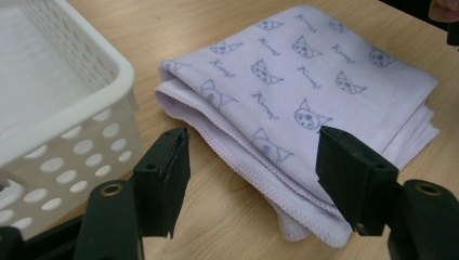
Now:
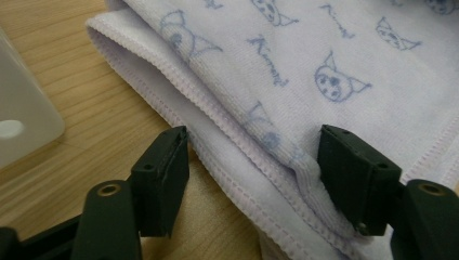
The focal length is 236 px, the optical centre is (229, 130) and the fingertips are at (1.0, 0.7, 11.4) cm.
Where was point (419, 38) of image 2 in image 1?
[365, 84]
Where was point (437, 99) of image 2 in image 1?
[376, 124]
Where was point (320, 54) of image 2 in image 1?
[298, 101]
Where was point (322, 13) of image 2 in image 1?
[298, 73]
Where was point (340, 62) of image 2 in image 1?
[312, 105]
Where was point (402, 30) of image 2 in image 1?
[354, 80]
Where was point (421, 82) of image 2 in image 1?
[365, 114]
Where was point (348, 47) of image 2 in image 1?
[316, 94]
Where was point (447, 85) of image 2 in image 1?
[383, 115]
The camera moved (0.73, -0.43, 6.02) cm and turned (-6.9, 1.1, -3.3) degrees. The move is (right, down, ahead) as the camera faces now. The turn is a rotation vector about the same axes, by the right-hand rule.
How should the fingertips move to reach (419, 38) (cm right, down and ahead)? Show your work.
In image 1: (365, 84)
Lens distortion: small
Corrected for the turn = (365, 84) rotated by (6.9, -1.1, 3.3) degrees = (366, 62)
Disparity in x = 366 - 419 = -53 px
Pixels from centre = 366 - 229 = 137 px
Depth = (focal length × move right - pixels from centre × move ahead) / disparity = (236 × 0.73 - 137 × 6.02) / (-53) = (172.28 - 824.74) / (-53) = -652.46 / (-53) = 12.3 cm
Right of the camera = (x - centre x) × depth / focal length = (419 - 229) × 12.3 / 236 = 9.9 cm
Down from the camera = (y - centre y) × depth / focal length = (38 - 130) × 12.3 / 236 = -4.8 cm
From the fingertips = (right, down, depth) - fingertips = (9.9, -4.8, 12.3) - (1.0, 0.7, 11.4) = (8.9, -5.5, 0.9) cm
Between the fingers? no
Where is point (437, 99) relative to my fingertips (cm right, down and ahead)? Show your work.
In image 1: (376, 124)
Lens distortion: small
Corrected for the turn = (376, 124) rotated by (6.9, -1.1, 3.3) degrees = (372, 104)
Disparity in x = 372 - 437 = -65 px
Pixels from centre = 372 - 229 = 143 px
Depth = (focal length × move right - pixels from centre × move ahead) / disparity = (236 × 0.73 - 143 × 6.02) / (-65) = (172.28 - 860.86) / (-65) = -688.58 / (-65) = 10.6 cm
Right of the camera ≈ 9.5 cm
Down from the camera ≈ -1.4 cm
From the fingertips = (right, down, depth) - fingertips = (9.5, -1.4, 10.6) - (1.0, 0.7, 11.4) = (8.5, -2.1, -0.8) cm
Between the fingers? no
